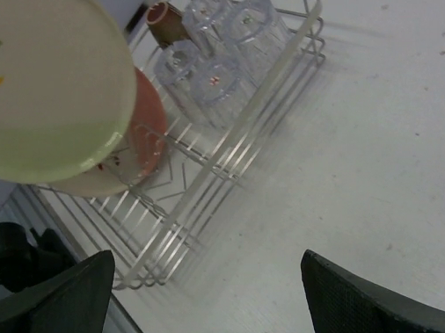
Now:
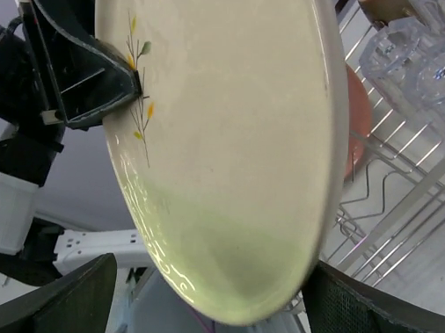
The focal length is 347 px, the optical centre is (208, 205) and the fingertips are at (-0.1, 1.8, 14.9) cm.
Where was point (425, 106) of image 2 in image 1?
[206, 104]
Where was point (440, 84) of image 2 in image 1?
[213, 89]
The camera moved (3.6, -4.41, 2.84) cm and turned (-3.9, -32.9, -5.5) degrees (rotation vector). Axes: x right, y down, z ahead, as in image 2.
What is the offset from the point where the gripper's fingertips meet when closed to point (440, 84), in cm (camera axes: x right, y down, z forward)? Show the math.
Same point in image 1: (213, 89)
Lens distortion: small
With the camera's turn undone = (213, 89) rotated by (3.9, 32.9, 5.5) degrees = (460, 45)
Parallax in y = 45 - 84 = -39 px
Pixels from centre = 45 - 205 = -160 px
Depth = (focal length * move down - pixels from centre * move ahead) / parallax = (347 * (-4.41) - (-160) * 2.84) / (-39) = (-1530.27 - (-454.4)) / (-39) = -1075.87 / (-39) = 27.6 cm
Right of the camera ~ 18.7 cm
Down from the camera ~ -9.8 cm
From the fingertips = (right, down, depth) - fingertips = (18.7, -9.8, 27.6) - (-0.1, 1.8, 14.9) = (18.8, -11.6, 12.7) cm
Is that point where the fingertips would close? no
